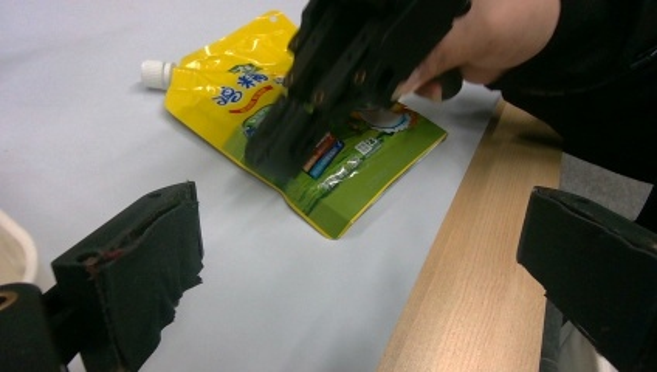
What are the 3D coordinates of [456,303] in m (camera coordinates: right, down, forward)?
(0.073, 0.066, 0.191)

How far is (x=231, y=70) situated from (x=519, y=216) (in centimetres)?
24.4

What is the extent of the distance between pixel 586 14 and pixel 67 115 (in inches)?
12.87

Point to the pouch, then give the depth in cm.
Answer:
[233, 86], 24.4 cm

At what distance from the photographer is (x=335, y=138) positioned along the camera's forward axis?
8.40 inches

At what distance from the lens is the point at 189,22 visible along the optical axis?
34.7cm

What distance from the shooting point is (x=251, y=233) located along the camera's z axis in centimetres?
17.9

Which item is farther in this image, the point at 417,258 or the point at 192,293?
the point at 417,258

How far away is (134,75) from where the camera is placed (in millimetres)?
265

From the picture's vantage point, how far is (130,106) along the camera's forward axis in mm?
237

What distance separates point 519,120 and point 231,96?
0.287m

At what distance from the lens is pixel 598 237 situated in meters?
0.067

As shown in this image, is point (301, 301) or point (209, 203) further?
point (209, 203)

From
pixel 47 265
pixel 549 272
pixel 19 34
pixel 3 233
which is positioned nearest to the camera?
pixel 549 272

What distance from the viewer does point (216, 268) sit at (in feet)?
0.530

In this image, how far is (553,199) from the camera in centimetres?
7.7

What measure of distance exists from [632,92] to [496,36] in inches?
5.24

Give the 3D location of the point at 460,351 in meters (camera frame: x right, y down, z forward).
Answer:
(0.068, 0.085, 0.172)
